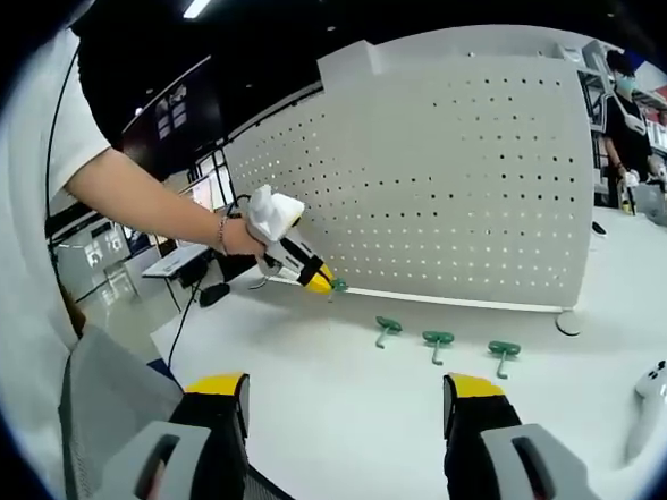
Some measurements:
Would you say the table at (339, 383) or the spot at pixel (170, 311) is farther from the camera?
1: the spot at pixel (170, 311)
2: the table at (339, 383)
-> 1
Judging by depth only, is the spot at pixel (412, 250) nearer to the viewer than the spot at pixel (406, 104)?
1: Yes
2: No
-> 2
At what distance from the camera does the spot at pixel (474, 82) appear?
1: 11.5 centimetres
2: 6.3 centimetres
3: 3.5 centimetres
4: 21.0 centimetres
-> 4
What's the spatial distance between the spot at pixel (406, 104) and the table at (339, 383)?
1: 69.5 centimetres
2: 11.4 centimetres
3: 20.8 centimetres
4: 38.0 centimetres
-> 4
